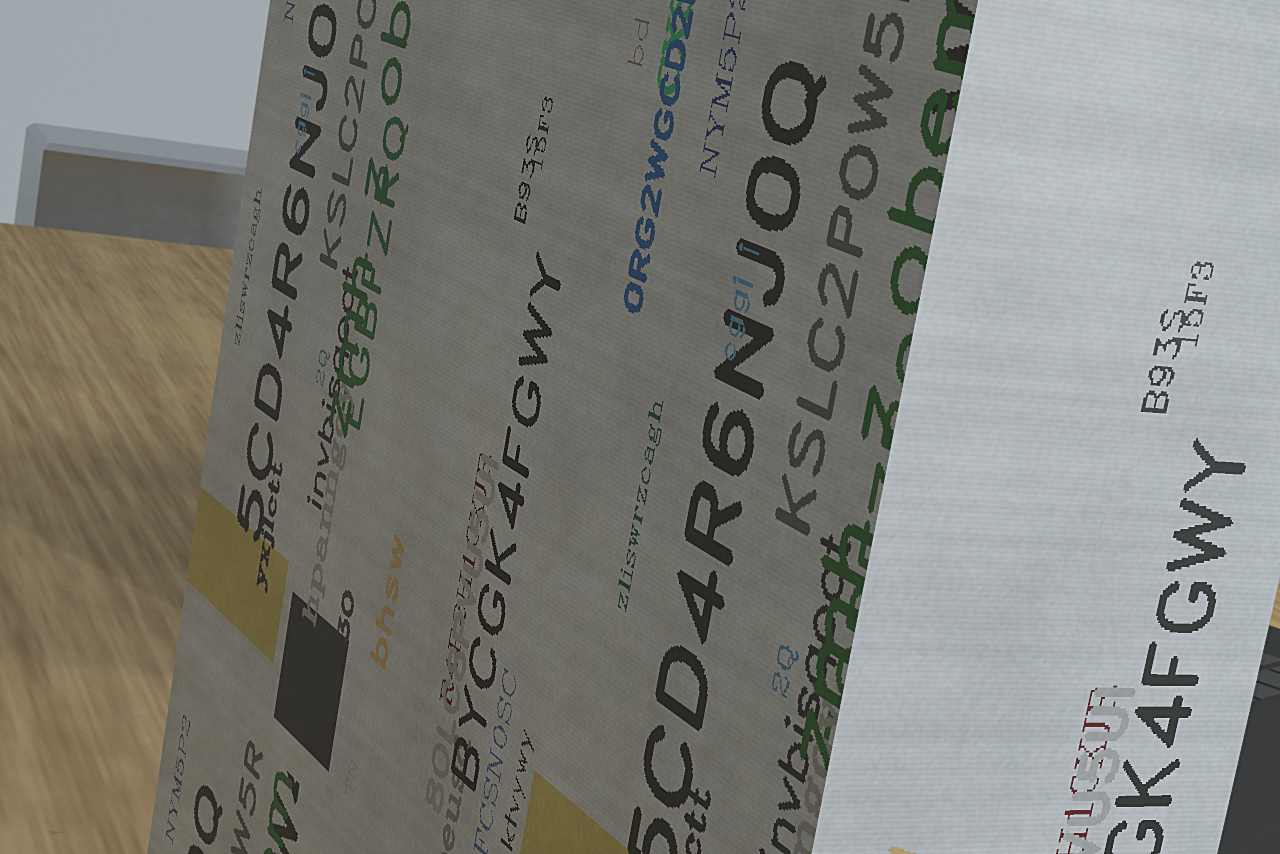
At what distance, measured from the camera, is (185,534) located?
860mm

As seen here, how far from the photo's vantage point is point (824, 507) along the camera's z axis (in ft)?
0.950

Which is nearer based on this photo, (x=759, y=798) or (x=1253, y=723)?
(x=759, y=798)

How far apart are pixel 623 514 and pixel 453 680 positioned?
0.168 feet

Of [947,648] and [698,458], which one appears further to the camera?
[698,458]

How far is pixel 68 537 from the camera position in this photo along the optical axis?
833mm

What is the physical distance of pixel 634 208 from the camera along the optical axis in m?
0.330

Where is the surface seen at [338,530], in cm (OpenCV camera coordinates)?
(-4.5, 1.5, 40.5)

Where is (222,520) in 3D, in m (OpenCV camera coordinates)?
(-0.069, 0.015, 0.448)

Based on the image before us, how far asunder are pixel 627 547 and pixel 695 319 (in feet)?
0.099

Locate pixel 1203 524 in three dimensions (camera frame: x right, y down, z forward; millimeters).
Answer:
(63, 11, 302)

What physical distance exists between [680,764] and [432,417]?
0.083m

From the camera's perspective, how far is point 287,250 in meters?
0.429

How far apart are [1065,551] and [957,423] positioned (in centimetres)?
2.2

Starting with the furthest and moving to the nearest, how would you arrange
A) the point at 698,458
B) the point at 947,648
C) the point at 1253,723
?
the point at 1253,723 → the point at 698,458 → the point at 947,648

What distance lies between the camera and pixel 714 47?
1.035ft

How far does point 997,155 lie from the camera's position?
0.276 meters

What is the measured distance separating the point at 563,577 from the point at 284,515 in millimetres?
95

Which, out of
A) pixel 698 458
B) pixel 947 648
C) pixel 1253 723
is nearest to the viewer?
pixel 947 648

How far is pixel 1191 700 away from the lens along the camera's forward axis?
30.8cm

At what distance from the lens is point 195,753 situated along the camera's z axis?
1.486 ft

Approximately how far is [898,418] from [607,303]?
0.065 metres
